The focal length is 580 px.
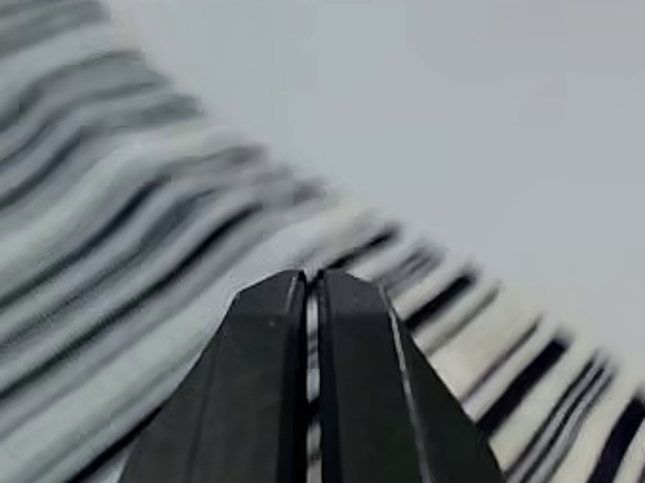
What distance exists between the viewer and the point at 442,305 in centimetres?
12.3

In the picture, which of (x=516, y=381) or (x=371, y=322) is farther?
(x=516, y=381)

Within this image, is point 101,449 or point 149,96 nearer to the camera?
point 101,449

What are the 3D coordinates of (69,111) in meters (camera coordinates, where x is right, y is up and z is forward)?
(-0.063, 0.032, 0.145)

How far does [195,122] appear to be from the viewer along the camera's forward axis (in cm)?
14.6

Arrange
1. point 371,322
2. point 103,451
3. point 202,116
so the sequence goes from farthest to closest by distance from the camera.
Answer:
1. point 202,116
2. point 103,451
3. point 371,322

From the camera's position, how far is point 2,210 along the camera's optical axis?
13.5cm

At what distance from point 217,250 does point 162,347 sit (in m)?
0.024

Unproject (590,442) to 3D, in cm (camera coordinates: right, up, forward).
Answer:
(5.3, -4.0, 11.4)

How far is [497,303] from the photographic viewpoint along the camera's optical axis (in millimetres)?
125

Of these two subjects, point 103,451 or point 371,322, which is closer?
point 371,322

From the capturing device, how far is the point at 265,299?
0.088 m

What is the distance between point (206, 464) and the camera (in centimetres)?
6.1

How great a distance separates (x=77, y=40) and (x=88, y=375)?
90 mm

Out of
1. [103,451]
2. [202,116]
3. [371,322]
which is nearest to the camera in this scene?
[371,322]

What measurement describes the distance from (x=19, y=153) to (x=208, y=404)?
0.341 ft

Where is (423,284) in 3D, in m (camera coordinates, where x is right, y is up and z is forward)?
(0.022, -0.009, 0.126)

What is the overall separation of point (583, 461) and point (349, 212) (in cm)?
7.1

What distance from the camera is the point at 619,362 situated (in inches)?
4.78

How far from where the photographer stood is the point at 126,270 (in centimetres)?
12.9

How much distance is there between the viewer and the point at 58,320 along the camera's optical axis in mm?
122

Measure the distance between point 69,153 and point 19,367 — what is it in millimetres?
53
